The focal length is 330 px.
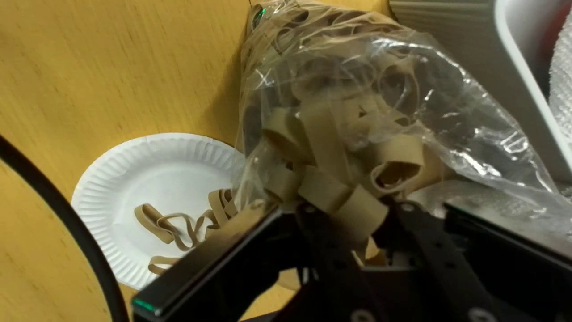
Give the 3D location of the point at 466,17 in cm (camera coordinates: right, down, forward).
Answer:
(10.2, -8.1, 18.5)

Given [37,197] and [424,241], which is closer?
[424,241]

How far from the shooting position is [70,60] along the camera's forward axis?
29.5 cm

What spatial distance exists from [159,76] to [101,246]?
0.212m

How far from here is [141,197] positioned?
363 millimetres

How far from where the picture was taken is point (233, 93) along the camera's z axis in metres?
0.324

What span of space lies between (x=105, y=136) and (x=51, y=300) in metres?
0.250

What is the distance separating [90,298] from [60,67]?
0.967 feet

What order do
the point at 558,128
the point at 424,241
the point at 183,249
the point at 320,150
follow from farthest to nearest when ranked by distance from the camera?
the point at 183,249, the point at 558,128, the point at 320,150, the point at 424,241

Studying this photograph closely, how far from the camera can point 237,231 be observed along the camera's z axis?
11.4cm

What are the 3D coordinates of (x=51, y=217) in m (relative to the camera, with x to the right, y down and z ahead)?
(-0.260, 0.063, 0.365)

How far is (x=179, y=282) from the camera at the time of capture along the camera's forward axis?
0.290ft

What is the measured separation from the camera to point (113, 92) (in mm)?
312

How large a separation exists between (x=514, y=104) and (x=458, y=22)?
0.191 feet

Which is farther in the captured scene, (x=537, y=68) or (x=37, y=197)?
(x=37, y=197)

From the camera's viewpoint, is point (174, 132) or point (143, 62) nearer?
point (143, 62)

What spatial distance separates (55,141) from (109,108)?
0.068 metres

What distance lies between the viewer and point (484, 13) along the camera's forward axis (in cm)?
16.5

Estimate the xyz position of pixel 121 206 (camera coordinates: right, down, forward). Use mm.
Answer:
(-181, 50, 362)

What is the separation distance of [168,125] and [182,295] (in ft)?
0.901

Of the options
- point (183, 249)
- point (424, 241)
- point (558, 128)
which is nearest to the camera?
point (424, 241)

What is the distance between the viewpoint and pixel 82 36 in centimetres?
28.7

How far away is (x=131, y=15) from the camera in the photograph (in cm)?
28.4
